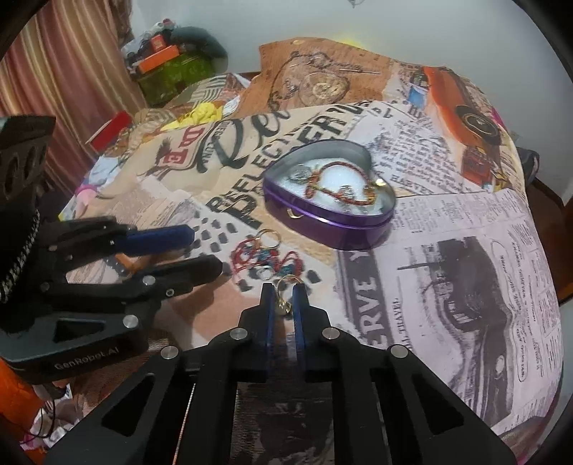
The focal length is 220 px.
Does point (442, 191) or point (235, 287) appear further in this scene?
point (442, 191)

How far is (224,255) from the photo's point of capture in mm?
155

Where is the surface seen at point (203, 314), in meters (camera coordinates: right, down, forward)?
(-0.046, 0.048, 0.124)

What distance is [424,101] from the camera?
1.241 ft

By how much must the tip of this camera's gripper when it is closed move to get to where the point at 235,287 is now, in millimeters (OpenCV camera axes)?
(-29, -4, 9)

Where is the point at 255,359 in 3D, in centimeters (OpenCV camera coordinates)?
(-0.8, 4.2, 6.8)

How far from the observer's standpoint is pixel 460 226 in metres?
0.149

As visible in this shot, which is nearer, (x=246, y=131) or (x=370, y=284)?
(x=370, y=284)

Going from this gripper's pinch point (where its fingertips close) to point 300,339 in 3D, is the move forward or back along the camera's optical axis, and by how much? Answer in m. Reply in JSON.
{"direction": "back", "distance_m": 0.051}

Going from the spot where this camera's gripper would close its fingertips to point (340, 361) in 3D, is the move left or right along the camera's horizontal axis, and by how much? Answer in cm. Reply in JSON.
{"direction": "right", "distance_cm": 1.9}

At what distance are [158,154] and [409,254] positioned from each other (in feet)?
1.171

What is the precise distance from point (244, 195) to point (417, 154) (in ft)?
0.650

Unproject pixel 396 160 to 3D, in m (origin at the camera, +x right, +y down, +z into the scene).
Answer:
(0.127, -0.082, 0.206)

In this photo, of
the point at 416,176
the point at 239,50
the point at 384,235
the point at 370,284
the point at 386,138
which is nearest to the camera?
the point at 370,284

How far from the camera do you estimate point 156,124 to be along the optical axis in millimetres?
719

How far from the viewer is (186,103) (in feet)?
2.793

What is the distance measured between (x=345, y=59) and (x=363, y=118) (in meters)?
0.387

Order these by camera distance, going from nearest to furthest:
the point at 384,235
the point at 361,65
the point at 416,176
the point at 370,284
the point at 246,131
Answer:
the point at 370,284, the point at 384,235, the point at 416,176, the point at 246,131, the point at 361,65

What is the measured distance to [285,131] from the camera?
0.288 m

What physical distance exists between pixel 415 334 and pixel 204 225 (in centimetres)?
17.8

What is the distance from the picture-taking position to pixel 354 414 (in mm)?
41

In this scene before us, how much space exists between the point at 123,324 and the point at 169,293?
0.122 feet

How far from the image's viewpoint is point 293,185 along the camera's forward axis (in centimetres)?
16.8

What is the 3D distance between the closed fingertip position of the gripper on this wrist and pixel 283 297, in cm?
0.2

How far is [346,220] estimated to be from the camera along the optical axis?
13.6 centimetres

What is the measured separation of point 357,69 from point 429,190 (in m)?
0.453

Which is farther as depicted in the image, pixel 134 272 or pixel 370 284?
pixel 134 272
